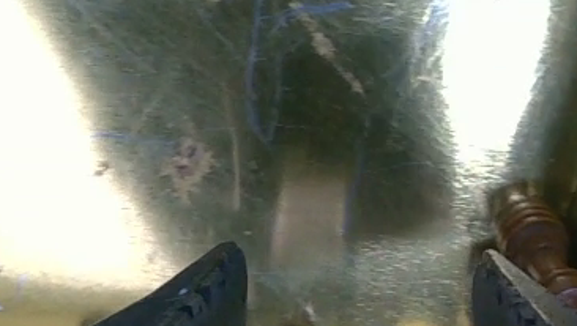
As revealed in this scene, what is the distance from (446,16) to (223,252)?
0.068 meters

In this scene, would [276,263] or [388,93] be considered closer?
[388,93]

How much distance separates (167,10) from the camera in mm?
145

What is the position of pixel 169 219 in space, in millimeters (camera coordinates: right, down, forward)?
(-28, 14, 167)

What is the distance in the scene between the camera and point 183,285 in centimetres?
11.7

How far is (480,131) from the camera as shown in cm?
15.3

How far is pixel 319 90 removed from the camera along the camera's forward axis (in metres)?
0.151

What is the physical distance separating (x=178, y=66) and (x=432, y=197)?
66 mm

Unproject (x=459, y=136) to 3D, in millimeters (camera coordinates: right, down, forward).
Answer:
(40, -6, 154)

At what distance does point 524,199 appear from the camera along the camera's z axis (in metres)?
0.160

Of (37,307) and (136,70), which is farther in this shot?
(37,307)

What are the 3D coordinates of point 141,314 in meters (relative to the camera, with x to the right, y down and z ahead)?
(-0.022, 0.023, 0.104)

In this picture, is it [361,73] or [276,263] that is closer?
[361,73]

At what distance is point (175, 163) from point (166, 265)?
1.13 inches

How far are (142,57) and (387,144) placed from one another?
0.057 meters

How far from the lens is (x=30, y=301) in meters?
0.179

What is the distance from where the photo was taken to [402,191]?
161mm

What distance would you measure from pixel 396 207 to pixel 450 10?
4.9 cm

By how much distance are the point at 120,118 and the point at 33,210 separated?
3.3 cm

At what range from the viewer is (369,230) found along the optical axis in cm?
16.6

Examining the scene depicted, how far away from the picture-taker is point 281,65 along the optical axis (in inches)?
5.85
